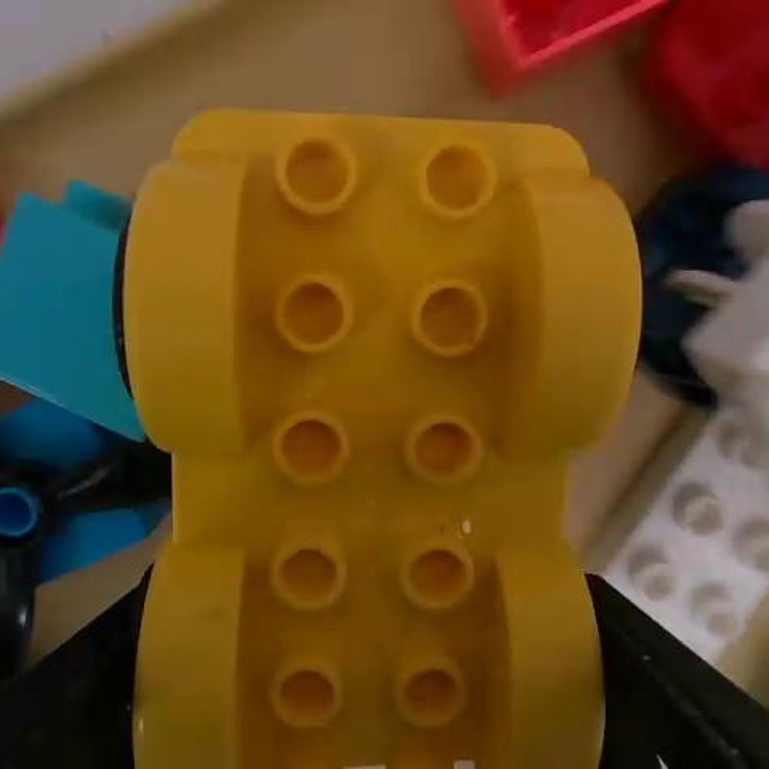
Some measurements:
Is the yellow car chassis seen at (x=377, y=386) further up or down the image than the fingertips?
Up
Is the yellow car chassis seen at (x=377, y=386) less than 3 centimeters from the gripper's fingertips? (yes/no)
No
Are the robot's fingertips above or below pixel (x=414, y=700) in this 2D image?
Above
